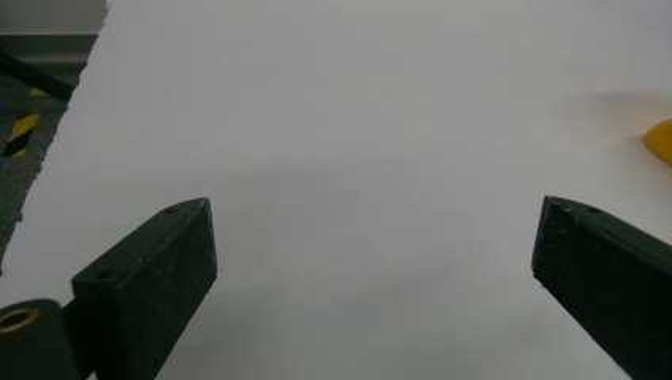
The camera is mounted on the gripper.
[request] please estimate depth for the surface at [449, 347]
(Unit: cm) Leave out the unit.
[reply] 12.8
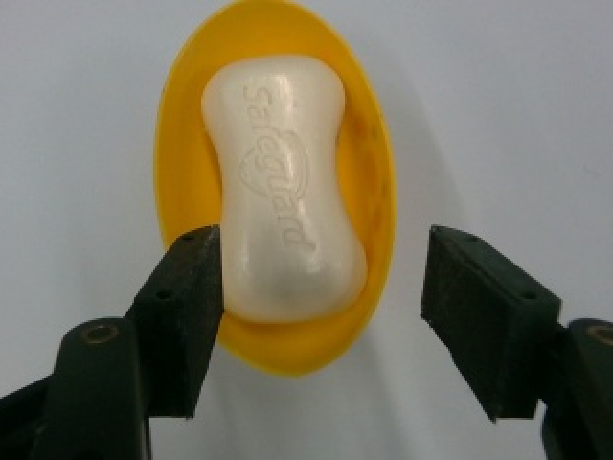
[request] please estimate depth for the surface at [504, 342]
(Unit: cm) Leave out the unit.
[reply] 7.1
